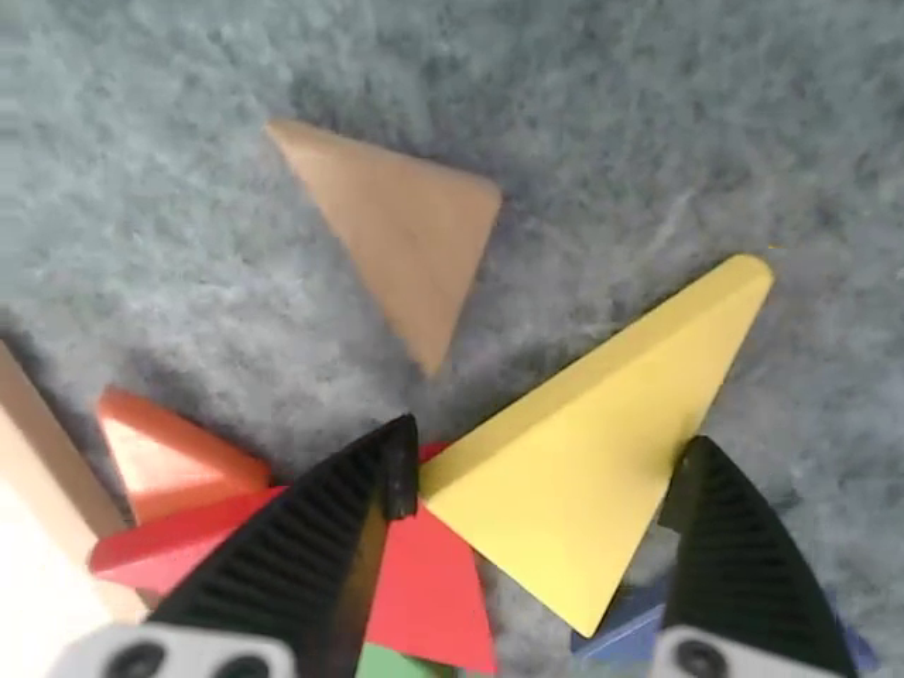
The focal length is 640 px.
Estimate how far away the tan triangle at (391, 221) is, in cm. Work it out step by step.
Real span ≈ 2.2 cm
Endpoints: (348, 249), (468, 172)
Apparent span = √((468 - 348)² + (249 - 172)²) = 143 px
Distance = focal length × real span / apparent span = 640 × 2.2 / 143 = 9.8 cm
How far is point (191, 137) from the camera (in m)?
0.10
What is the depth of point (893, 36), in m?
0.09
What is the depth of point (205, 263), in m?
0.11
